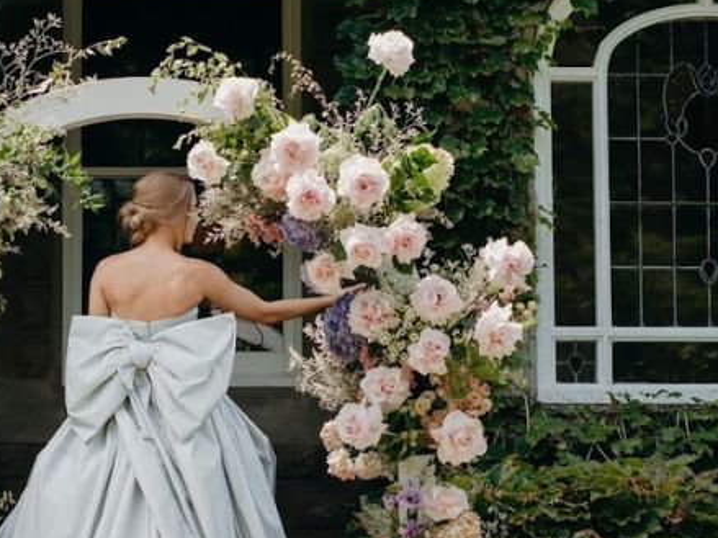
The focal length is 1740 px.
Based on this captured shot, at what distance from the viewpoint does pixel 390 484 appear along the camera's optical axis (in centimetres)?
565

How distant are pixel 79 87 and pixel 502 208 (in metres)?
2.20

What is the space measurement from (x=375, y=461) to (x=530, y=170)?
8.74 ft

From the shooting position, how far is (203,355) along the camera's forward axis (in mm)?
6517

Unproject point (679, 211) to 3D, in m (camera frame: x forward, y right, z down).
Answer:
(8.24, 1.47, -0.26)

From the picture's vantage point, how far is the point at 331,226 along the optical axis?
17.9 feet

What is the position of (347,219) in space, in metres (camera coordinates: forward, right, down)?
(5.46, -0.04, -0.15)

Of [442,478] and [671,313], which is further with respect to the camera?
[671,313]

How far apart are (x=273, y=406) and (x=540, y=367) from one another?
176 centimetres

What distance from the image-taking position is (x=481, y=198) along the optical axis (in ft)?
25.6

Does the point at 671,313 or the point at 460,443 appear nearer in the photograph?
the point at 460,443

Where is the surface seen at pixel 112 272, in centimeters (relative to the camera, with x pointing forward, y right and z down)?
(663, -95, 1)

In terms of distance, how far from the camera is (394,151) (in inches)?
220

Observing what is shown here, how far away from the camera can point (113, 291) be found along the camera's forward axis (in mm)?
6607

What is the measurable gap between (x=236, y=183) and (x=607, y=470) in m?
1.95

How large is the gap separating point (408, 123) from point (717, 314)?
5.54 feet

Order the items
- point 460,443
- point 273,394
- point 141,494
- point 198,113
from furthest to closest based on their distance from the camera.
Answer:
point 273,394 → point 198,113 → point 141,494 → point 460,443

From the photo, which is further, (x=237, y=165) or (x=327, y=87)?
(x=327, y=87)

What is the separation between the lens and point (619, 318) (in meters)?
8.15

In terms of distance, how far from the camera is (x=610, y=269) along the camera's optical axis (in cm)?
817

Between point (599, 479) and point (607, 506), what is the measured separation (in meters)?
0.10

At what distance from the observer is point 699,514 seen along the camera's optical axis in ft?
21.3

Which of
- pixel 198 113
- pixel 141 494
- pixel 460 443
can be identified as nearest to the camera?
pixel 460 443
